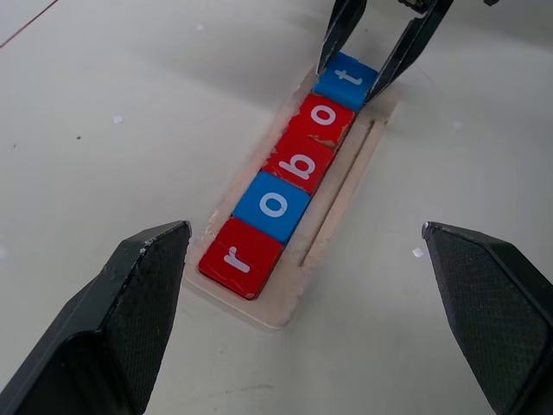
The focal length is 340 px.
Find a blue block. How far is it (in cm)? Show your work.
Pixel: (273, 205)
Endpoints: (246, 191), (299, 220)
Size in the image = sqrt((299 - 246)^2 + (220 - 191)^2) = 60 px
True size ≈ 3.1 cm
Depth = focal length * true size / size in the image = 340 * 3.1 / 60 = 17.6 cm
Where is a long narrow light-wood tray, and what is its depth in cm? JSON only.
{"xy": [271, 310], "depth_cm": 16.3}
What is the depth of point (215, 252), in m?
0.164
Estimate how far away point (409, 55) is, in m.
0.194
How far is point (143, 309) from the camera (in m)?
0.069
